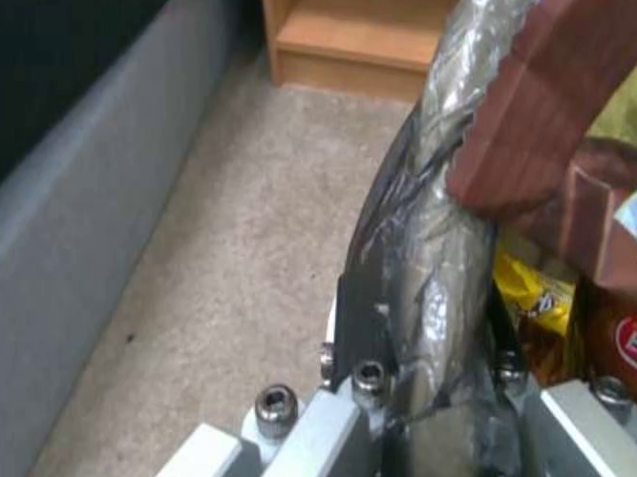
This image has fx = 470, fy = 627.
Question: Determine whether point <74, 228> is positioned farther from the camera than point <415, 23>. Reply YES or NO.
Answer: NO

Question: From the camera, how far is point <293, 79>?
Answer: 0.835 m

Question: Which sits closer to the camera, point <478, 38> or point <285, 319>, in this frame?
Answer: Point <478, 38>

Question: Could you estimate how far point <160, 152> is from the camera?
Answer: 0.651 m

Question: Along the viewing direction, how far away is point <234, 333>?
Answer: 0.563 m

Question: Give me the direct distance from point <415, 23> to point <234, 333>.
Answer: 0.507 m

